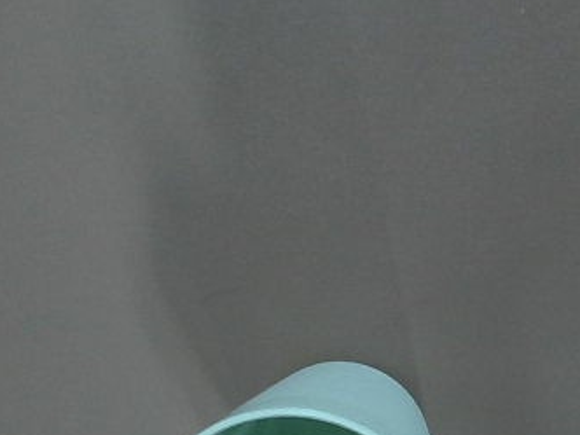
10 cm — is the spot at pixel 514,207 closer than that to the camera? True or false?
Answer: False
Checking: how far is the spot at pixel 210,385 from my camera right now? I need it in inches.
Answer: 10.7 in
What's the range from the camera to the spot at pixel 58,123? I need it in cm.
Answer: 27.3 cm
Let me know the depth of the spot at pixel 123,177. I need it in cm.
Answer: 27.0 cm
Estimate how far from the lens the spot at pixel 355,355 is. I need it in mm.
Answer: 260 mm
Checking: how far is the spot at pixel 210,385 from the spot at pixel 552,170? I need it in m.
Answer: 0.132 m
